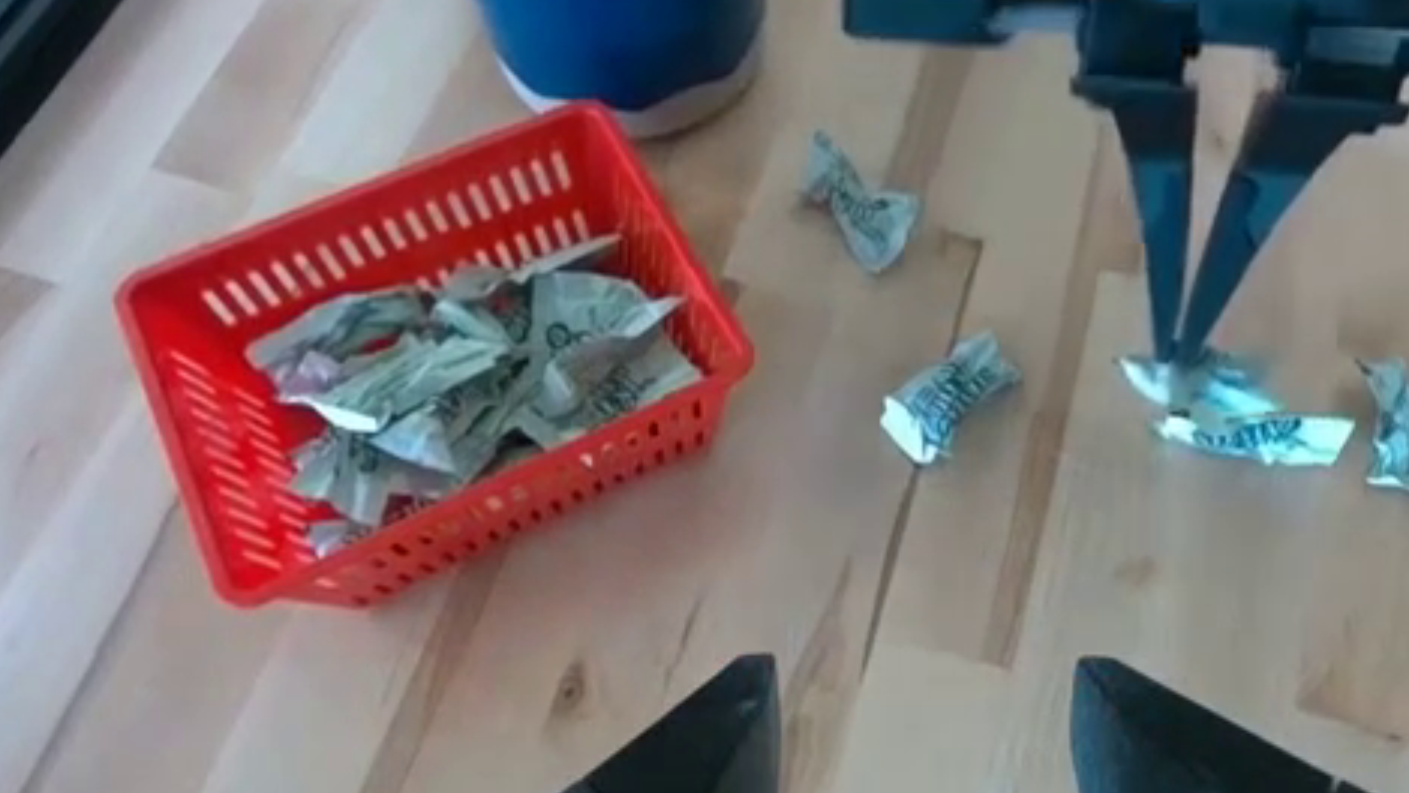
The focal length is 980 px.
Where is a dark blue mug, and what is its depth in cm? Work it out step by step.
Position in the image: (641, 43)
Endpoints: (500, 57), (755, 57)
Span in the image = 755 - 500 = 255 px
True span ≈ 9.1 cm
Distance from the camera = focal length * true span / span in the image = 980 * 9.1 / 255 = 35.0 cm
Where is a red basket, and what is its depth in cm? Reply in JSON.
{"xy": [542, 187], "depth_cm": 31.8}
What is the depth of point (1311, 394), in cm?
33.8
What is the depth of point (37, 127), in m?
0.364
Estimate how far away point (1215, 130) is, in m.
0.381
